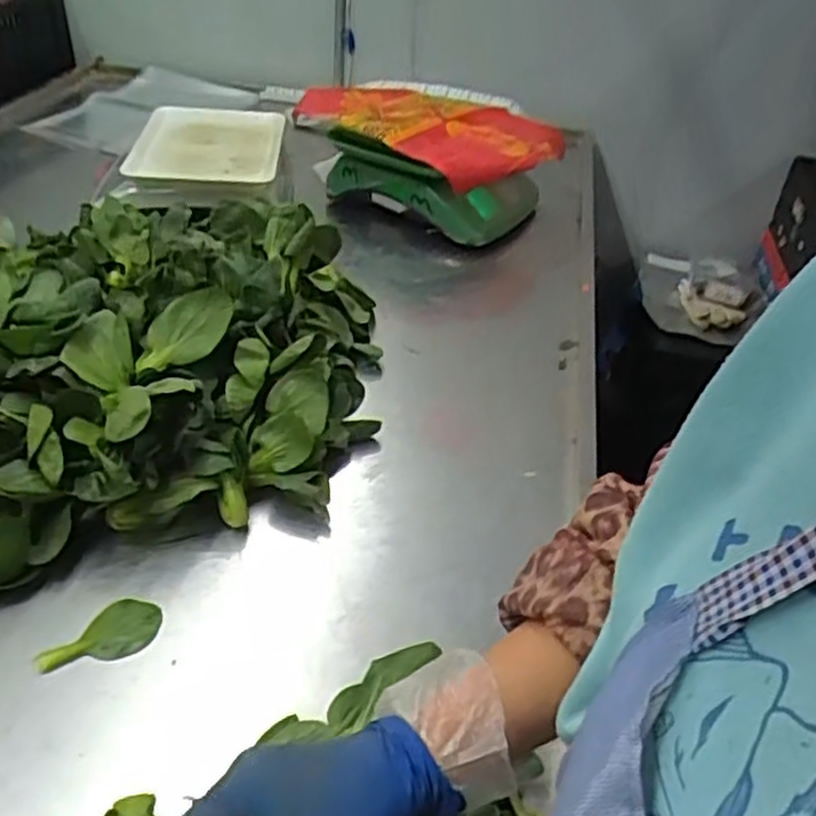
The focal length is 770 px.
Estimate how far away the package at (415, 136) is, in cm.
123.8
